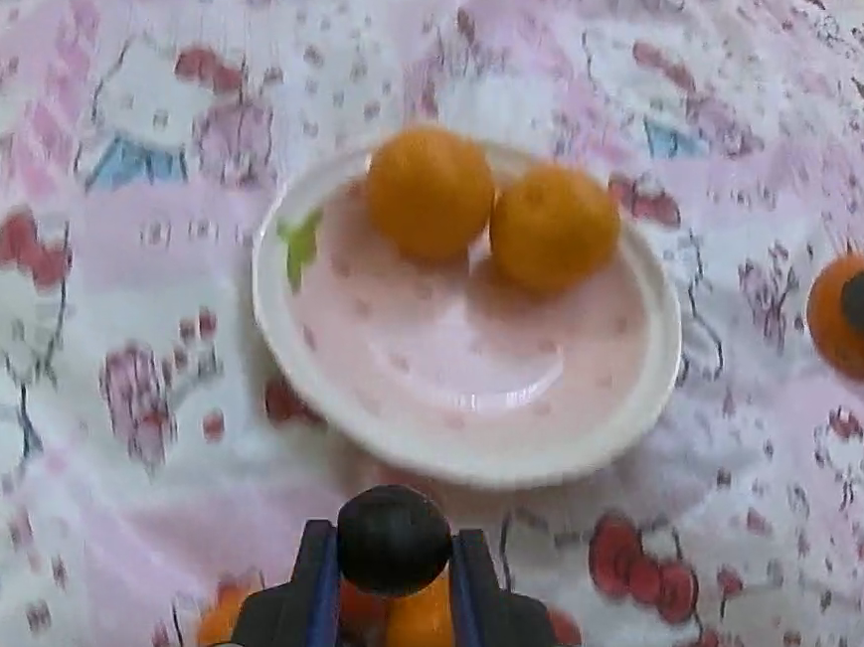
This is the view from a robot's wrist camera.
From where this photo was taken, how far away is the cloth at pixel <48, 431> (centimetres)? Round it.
Its depth is about 22 centimetres.
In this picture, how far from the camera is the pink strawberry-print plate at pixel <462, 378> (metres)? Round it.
Roughly 0.27 metres from the viewpoint.
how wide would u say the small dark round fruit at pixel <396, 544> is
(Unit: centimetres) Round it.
It's about 2 centimetres across.
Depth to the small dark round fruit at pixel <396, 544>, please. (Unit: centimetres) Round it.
Approximately 11 centimetres.
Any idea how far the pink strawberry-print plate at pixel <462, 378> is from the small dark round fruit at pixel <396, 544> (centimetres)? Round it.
That's roughly 17 centimetres.
